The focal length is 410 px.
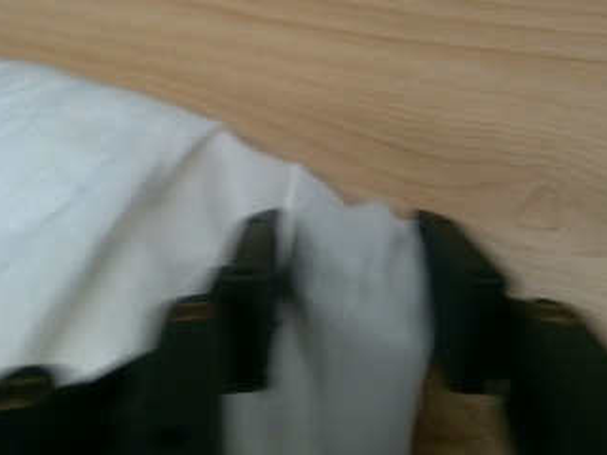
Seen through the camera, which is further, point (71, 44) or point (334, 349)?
point (71, 44)

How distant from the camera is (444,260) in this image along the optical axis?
0.079m

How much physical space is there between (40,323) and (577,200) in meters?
0.141

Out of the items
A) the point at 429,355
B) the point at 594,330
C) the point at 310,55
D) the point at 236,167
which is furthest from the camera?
the point at 310,55

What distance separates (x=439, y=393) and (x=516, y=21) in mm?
126

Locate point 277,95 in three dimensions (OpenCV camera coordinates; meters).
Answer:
(-0.009, -0.045, 0.141)

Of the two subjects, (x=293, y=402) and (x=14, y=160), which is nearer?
(x=293, y=402)

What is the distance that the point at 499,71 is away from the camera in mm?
132

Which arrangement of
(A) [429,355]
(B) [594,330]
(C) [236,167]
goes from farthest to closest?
(C) [236,167], (A) [429,355], (B) [594,330]

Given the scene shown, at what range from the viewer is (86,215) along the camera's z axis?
11.0 centimetres

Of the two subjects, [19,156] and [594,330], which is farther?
[19,156]

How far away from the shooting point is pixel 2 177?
0.130 metres

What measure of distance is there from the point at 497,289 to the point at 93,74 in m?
0.159

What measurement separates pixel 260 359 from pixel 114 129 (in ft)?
0.313

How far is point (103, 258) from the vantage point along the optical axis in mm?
101

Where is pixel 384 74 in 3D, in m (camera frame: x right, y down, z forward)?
(0.027, -0.051, 0.138)

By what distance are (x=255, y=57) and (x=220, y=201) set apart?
0.228ft

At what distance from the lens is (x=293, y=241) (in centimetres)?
9.7

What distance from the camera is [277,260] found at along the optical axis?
3.32 inches

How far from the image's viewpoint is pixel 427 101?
131mm

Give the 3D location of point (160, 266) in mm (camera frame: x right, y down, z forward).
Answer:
(-34, 9, 99)

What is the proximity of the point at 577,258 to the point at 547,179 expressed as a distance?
0.078 ft

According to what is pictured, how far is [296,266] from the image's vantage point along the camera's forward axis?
0.094 m
